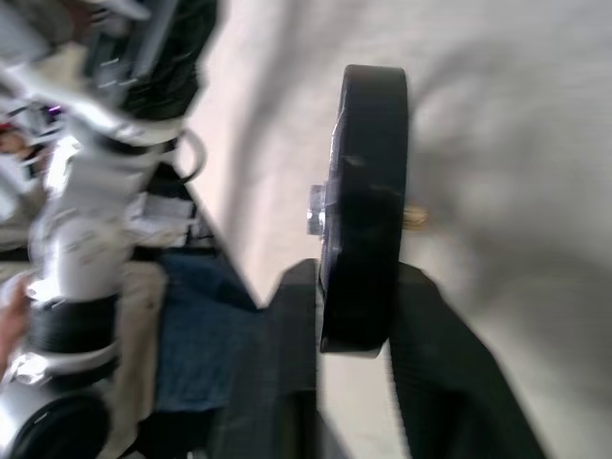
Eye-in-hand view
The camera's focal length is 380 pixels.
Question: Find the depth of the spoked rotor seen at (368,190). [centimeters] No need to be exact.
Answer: 7 cm

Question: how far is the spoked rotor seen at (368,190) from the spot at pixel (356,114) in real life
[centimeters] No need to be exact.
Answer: 2 cm

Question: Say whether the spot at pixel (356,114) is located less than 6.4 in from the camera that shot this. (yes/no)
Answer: yes

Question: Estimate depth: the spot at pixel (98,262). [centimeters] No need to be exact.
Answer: 26 cm

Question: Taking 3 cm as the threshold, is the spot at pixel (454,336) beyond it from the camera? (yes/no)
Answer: yes

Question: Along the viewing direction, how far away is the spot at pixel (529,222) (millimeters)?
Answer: 112 mm

